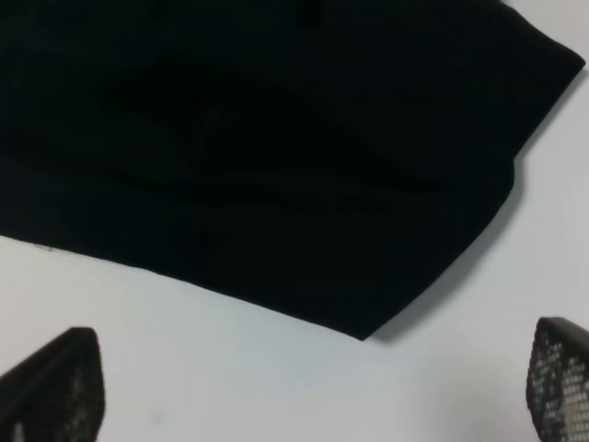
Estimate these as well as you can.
The black fabric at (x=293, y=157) lies ahead of the gripper tips, along the gripper axis, by twenty centimetres.
